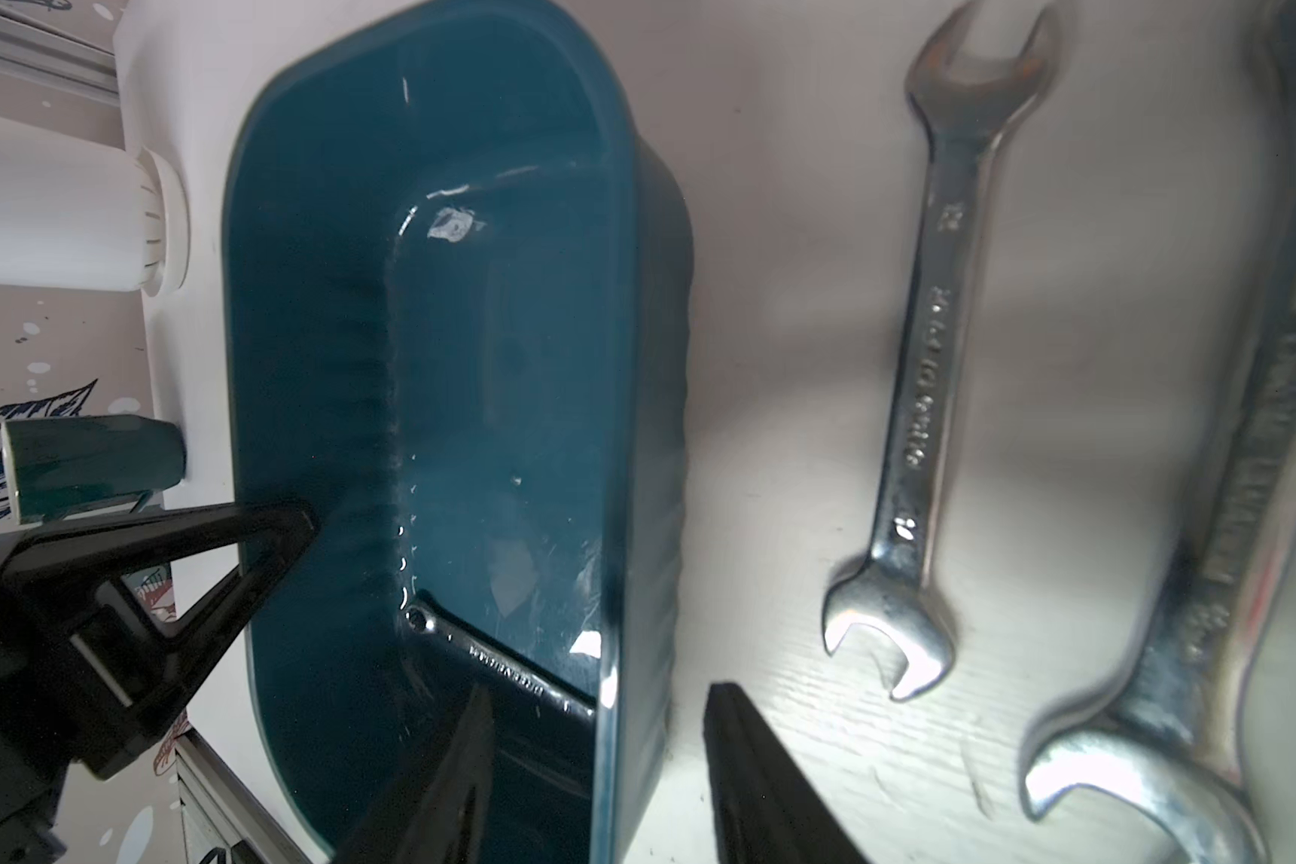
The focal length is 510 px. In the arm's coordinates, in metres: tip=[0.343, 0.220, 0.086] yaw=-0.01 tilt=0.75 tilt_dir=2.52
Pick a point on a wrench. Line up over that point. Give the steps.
Wrench: at (968, 114)
Going straight down, the gripper lands at: (631, 676)
Error right in the picture ≈ 0.051 m
Error up in the picture ≈ 0.114 m
Picture right, in the arm's axes = (cos(yaw), sin(yaw)) = (cos(-0.01), sin(-0.01)) = (1.000, -0.010)
Picture up, in the arm's axes = (-sin(yaw), cos(yaw)) = (0.010, 1.000)
Move = error right × picture right + error up × picture up = 0.051 × (1.000, -0.010) + 0.114 × (0.010, 1.000) = (0.052, 0.113) m
Target = tip + move = (0.343, 0.220) + (0.052, 0.113) = (0.395, 0.333) m
Length of the move = √(0.052² + 0.113²) = 0.124 m
Lined up before the move (within 0.02 m)? 0.124 ≥ 0.02, so no
